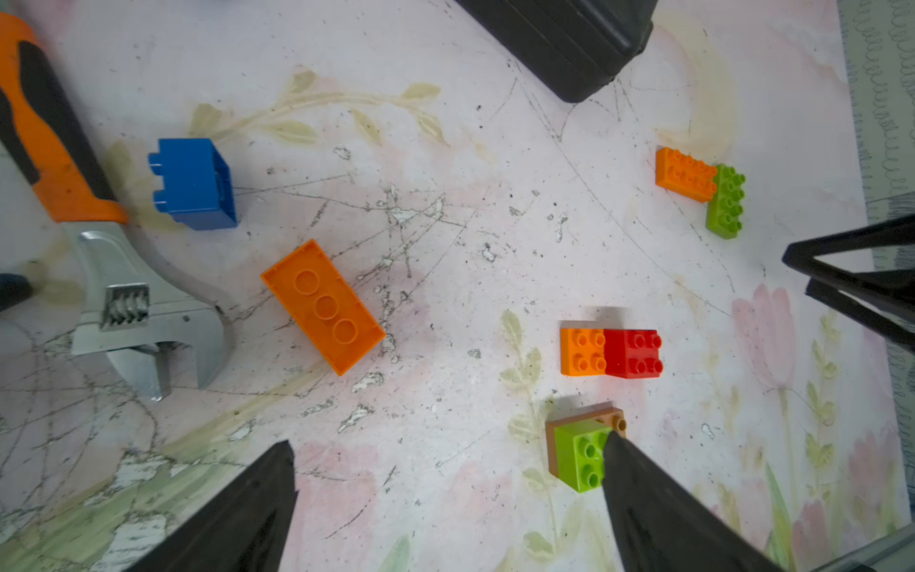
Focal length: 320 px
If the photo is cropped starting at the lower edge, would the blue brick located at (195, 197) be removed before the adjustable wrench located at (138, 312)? no
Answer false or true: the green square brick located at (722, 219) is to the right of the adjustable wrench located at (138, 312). true
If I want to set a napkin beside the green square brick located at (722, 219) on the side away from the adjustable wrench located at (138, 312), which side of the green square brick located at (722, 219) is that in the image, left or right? right
